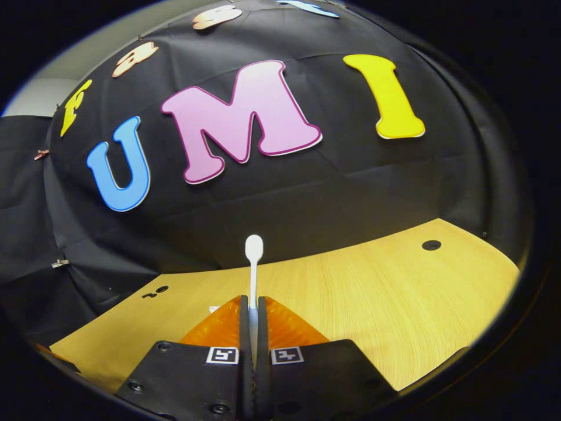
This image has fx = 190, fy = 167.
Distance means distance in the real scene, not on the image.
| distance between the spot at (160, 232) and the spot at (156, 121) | 0.406 m |
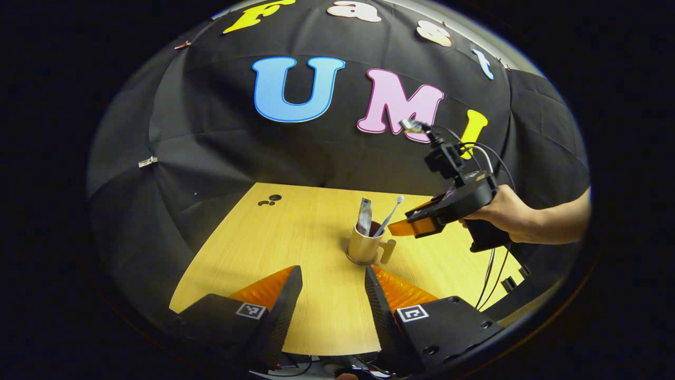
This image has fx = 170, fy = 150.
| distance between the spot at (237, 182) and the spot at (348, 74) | 0.685 m |
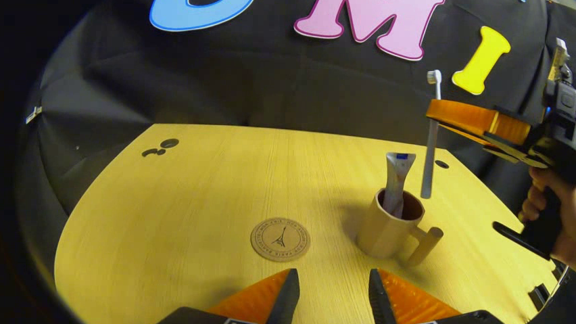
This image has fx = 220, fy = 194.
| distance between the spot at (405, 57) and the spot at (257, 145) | 0.494 m |
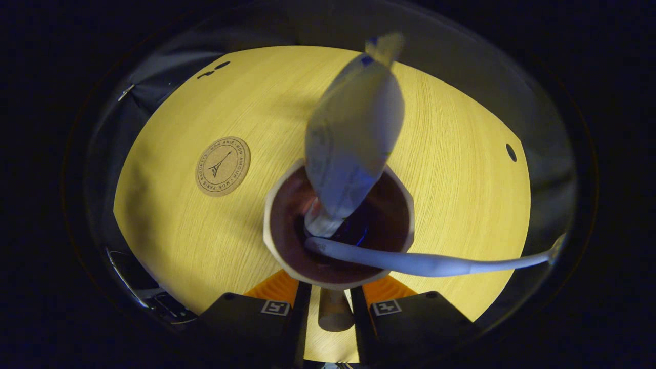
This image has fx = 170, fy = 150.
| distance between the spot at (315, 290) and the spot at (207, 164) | 0.234 m |
